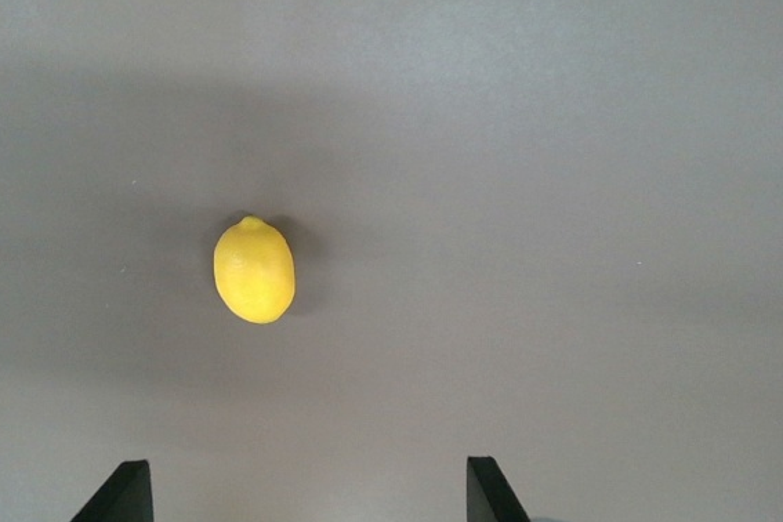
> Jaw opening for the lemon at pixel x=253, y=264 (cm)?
approximately 6.3 centimeters
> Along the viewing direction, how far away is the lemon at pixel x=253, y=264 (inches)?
approximately 16.4 inches
